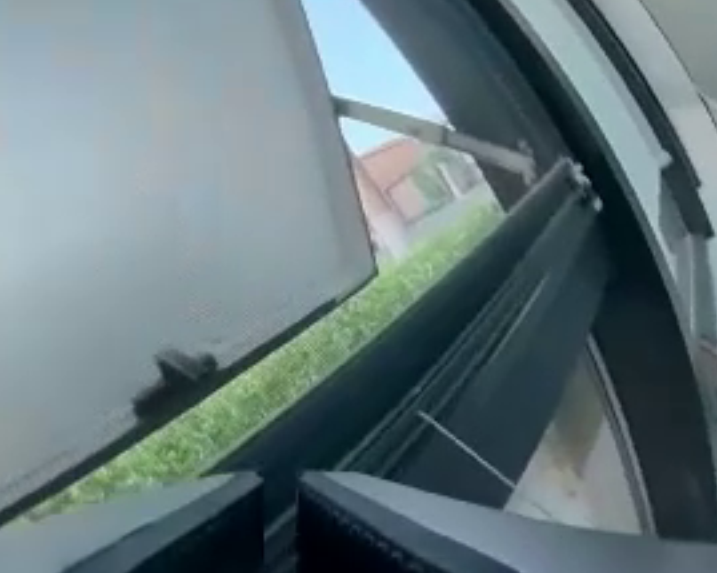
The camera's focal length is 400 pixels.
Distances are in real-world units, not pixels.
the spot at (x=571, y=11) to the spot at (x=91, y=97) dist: 205.0 cm
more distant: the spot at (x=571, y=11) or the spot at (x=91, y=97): The spot at (x=571, y=11)
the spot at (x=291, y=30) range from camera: 55.5 cm
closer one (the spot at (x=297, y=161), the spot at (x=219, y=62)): The spot at (x=219, y=62)
